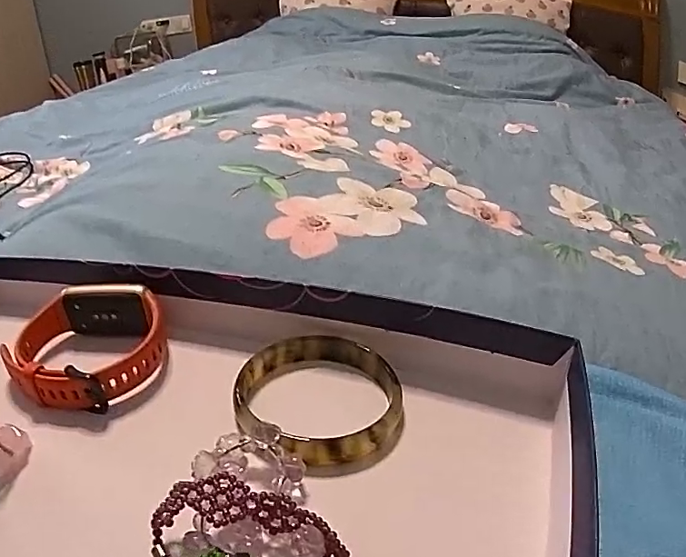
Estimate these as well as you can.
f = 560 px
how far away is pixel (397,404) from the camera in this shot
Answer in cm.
19.6 cm, roughly.

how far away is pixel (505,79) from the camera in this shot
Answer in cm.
141.2 cm, roughly.

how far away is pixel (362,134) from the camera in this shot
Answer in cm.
74.5 cm, roughly.

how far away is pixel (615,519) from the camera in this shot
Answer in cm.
16.2 cm, roughly.

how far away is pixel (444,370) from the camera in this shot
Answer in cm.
21.5 cm, roughly.

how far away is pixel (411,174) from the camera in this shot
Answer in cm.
65.4 cm, roughly.

